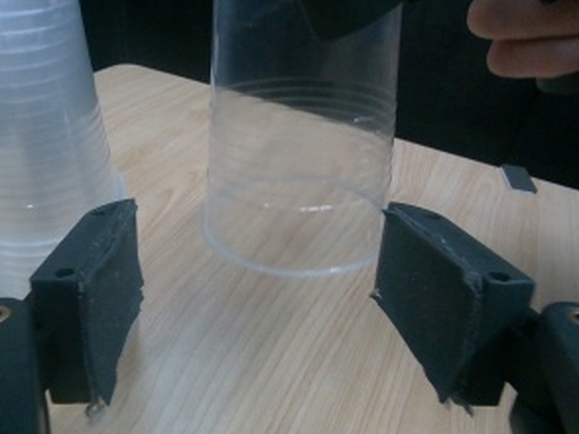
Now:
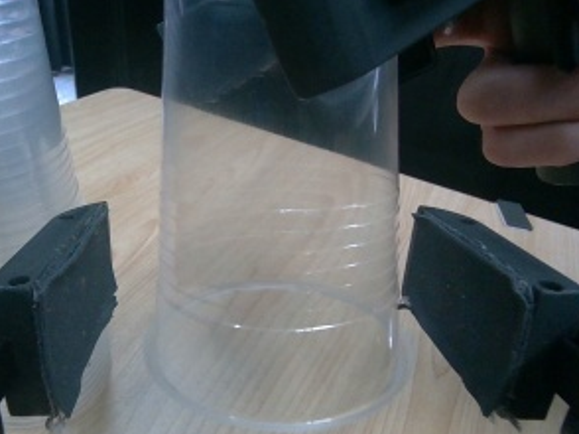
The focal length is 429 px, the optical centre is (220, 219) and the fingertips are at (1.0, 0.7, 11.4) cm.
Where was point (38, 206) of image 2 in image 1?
[76, 167]
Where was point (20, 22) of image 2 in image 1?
out of view
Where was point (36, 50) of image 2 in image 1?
[74, 17]
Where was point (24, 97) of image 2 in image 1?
[64, 63]
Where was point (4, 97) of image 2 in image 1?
[47, 63]
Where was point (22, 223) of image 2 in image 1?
[61, 183]
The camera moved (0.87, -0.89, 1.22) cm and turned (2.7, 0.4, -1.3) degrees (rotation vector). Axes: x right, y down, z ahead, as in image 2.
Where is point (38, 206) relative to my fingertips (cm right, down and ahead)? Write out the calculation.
In image 1: (76, 167)
Lens distortion: small
Without the rotation = (76, 167) rotated by (-2.7, -0.4, 1.3) degrees = (74, 184)
Shift in x = 74 - 38 = 36 px
Pixels from centre = 74 - 220 = -146 px
Depth = (focal length * move right - pixels from centre * move ahead) / shift = (429 * 0.87 - (-146) * 1.22) / 36 = (373.23 - (-178.12)) / 36 = 551.35 / 36 = 15.3 cm
Right of the camera = (x - centre x) * depth / focal length = (38 - 220) * 15.3 / 429 = -6.5 cm
Down from the camera = (y - centre y) * depth / focal length = (206 - 219) * 15.3 / 429 = -0.5 cm
From the fingertips = (right, down, depth) - fingertips = (-6.5, -0.5, 15.3) - (1.0, 0.7, 11.4) = (-7.5, -1.2, 3.9) cm
Between the fingers? no
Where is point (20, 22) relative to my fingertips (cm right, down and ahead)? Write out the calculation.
In image 1: out of view, so can't triangulate
Depth ~ 12.6 cm
Right of the camera = (x - centre x) * depth / focal length = (20 - 220) * 12.6 / 429 = -5.9 cm
Down from the camera = (y - centre y) * depth / focal length = (22 - 219) * 12.6 / 429 = -5.8 cm
From the fingertips = (right, down, depth) - fingertips = (-5.9, -5.8, 12.6) - (1.0, 0.7, 11.4) = (-6.9, -6.5, 1.2) cm
Between the fingers? no
